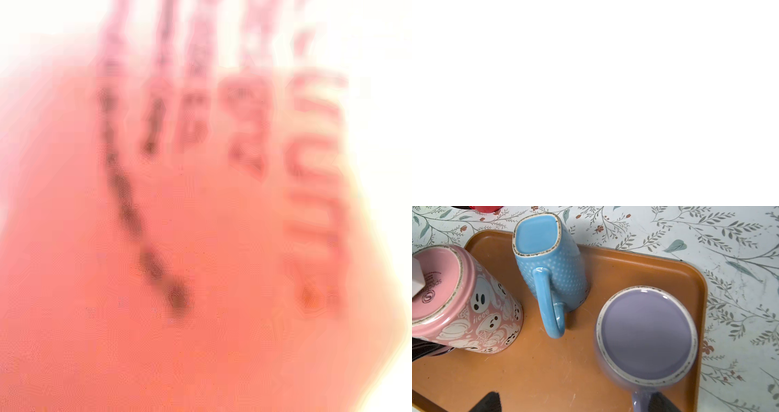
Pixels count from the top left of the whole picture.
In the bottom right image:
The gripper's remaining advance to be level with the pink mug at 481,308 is 9.3 cm.
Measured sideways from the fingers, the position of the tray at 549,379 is 2.9 cm to the left.
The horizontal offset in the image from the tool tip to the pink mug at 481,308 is 8.8 cm to the left.
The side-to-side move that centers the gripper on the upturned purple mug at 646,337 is 5.8 cm to the right.
